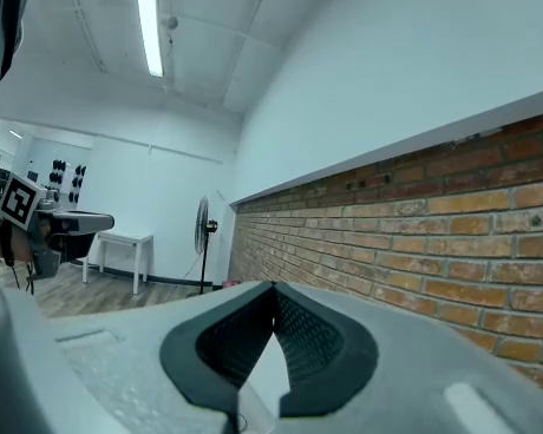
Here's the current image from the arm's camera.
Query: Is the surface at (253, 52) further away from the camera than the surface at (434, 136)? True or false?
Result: true
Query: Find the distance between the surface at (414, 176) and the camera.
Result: 0.474 m
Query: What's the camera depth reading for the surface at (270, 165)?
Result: 1.313 m
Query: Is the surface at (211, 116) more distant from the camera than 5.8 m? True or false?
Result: false
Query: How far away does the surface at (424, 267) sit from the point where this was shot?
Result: 0.430 m
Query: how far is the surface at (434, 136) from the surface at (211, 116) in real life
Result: 3.379 m
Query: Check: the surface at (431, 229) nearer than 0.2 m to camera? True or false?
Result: false
